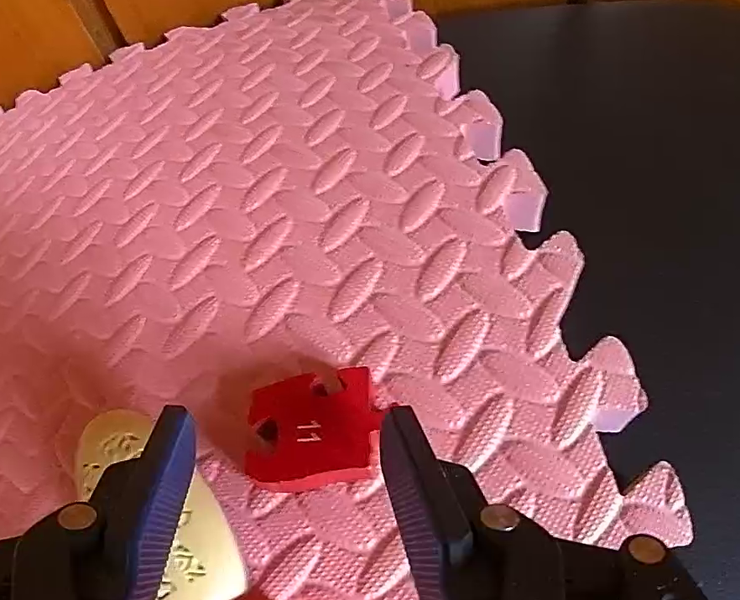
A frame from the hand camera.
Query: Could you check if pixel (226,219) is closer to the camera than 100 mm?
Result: nope
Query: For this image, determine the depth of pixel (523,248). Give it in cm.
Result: about 18.6 cm
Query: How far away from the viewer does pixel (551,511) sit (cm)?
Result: about 13.7 cm
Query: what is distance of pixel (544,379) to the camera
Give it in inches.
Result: about 6.3 in
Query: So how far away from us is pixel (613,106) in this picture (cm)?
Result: about 23.1 cm
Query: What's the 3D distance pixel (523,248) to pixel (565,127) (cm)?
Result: about 8.1 cm
